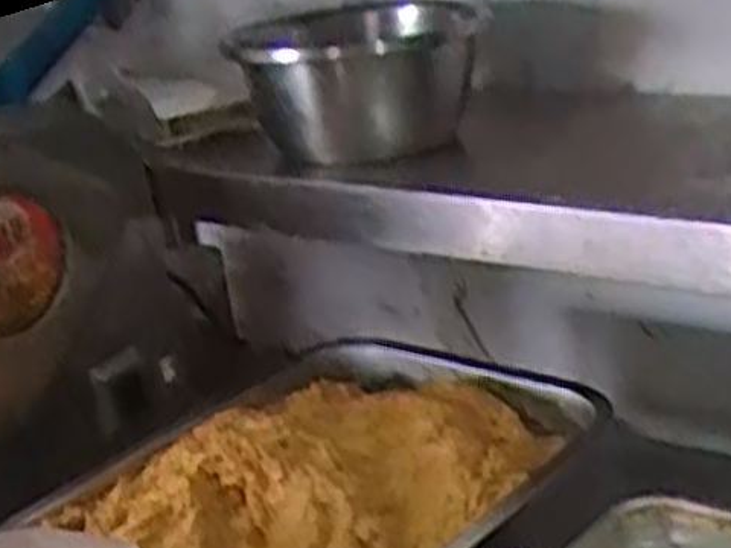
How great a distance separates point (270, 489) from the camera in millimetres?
757

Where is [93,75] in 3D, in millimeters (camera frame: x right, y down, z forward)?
(-249, -182, 1089)

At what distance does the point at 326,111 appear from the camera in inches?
35.44

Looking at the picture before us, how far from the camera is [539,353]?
3.966 ft

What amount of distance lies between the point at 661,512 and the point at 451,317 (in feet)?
1.97

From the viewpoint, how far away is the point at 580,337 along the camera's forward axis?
113.6 cm

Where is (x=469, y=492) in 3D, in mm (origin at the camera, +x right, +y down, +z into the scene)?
(65, 136, 743)

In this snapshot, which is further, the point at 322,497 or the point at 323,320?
the point at 323,320

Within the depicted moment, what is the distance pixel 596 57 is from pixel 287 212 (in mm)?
323

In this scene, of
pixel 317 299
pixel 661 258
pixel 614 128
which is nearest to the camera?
pixel 661 258

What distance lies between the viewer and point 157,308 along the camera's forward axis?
1123 mm

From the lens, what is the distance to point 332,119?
2.970 feet

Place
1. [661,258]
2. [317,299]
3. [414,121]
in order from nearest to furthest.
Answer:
[661,258]
[414,121]
[317,299]

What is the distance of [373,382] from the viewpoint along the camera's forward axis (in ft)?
3.01

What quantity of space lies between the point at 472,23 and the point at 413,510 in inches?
14.76

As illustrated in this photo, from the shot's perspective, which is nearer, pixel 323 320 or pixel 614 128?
pixel 614 128

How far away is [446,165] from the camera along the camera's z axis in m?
0.94

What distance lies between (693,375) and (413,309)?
349 millimetres

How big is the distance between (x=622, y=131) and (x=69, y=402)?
49.6cm

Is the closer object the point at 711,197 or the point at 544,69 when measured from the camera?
the point at 711,197

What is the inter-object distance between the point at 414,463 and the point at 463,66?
31.3 cm

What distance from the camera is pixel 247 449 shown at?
2.434ft

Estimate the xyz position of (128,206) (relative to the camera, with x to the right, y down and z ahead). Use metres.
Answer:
(-0.186, -0.053, 0.934)
